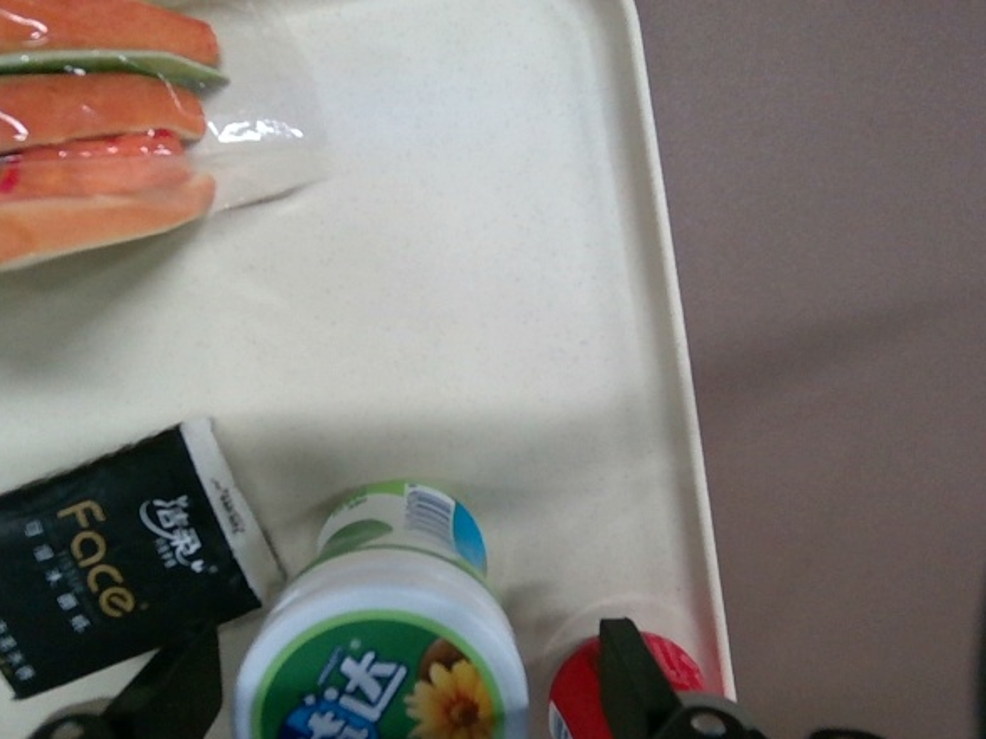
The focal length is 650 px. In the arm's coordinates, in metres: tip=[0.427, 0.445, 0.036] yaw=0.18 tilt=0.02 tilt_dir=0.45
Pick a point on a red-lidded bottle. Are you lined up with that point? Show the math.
Red-lidded bottle: pixel (583, 714)
Going straight down, the gripper lands at: (415, 626)
Offset right in the picture ~ 0.045 m
Offset up in the picture ~ -0.037 m
Picture right, in the arm's axes = (cos(yaw), sin(yaw)) = (cos(0.18), sin(0.18)) = (0.984, 0.179)
Picture up, in the arm's axes = (-sin(yaw), cos(yaw)) = (-0.179, 0.984)
Move = offset right * picture right + offset up * picture up = 0.045 * (0.984, 0.179) + (-0.037) * (-0.179, 0.984) = (0.051, -0.028) m
Goal = tip + move = (0.427, 0.445) + (0.051, -0.028) = (0.478, 0.417) m
Length of the move = sqrt(0.051**2 + (-0.028)**2) = 0.058 m
Lined up (within 0.02 m)? 0.058 >= 0.02, so no
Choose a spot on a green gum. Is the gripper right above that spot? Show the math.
Green gum: pixel (390, 681)
Going straight down, the gripper lands at: (415, 626)
Offset right in the picture ~ -0.001 m
Offset up in the picture ~ 0.009 m (measured parallel to the ground, though from here the point appears below the landing spot)
Picture right, in the arm's axes = (cos(yaw), sin(yaw)) = (cos(0.18), sin(0.18)) = (0.984, 0.179)
Picture up, in the arm's axes = (-sin(yaw), cos(yaw)) = (-0.179, 0.984)
Move = offset right * picture right + offset up * picture up = -0.001 * (0.984, 0.179) + 0.009 * (-0.179, 0.984) = (-0.003, 0.009) m
Goal = tip + move = (0.427, 0.445) + (-0.003, 0.009) = (0.424, 0.454) m
Length of the move = sqrt((-0.003)**2 + 0.009**2) = 0.009 m
Lined up (within 0.02 m)? 0.009 < 0.02, so yes
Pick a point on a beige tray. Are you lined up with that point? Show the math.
Beige tray: pixel (466, 286)
Going straight down, the gripper lands at: (415, 626)
Offset right in the picture ~ 0.015 m
Offset up in the picture ~ 0.082 m
Picture right, in the arm's axes = (cos(yaw), sin(yaw)) = (cos(0.18), sin(0.18)) = (0.984, 0.179)
Picture up, in the arm's axes = (-sin(yaw), cos(yaw)) = (-0.179, 0.984)
Move = offset right * picture right + offset up * picture up = 0.015 * (0.984, 0.179) + 0.082 * (-0.179, 0.984) = (0.000, 0.083) m
Goal = tip + move = (0.427, 0.445) + (0.000, 0.083) = (0.427, 0.528) m
Length of the move = sqrt(0.000**2 + 0.083**2) = 0.083 m
Lined up (within 0.02 m)? 0.083 >= 0.02, so no
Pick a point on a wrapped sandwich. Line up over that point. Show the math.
Wrapped sandwich: pixel (56, 126)
Going straight down, the gripper lands at: (415, 626)
Offset right in the picture ~ -0.067 m
Offset up in the picture ~ 0.112 m
Picture right, in the arm's axes = (cos(yaw), sin(yaw)) = (cos(0.18), sin(0.18)) = (0.984, 0.179)
Picture up, in the arm's axes = (-sin(yaw), cos(yaw)) = (-0.179, 0.984)
Move = offset right * picture right + offset up * picture up = -0.067 * (0.984, 0.179) + 0.112 * (-0.179, 0.984) = (-0.086, 0.098) m
Goal = tip + move = (0.427, 0.445) + (-0.086, 0.098) = (0.341, 0.543) m
Length of the move = sqrt((-0.086)**2 + 0.098**2) = 0.130 m
Lined up before the move (within 0.02 m)? 0.130 >= 0.02, so no
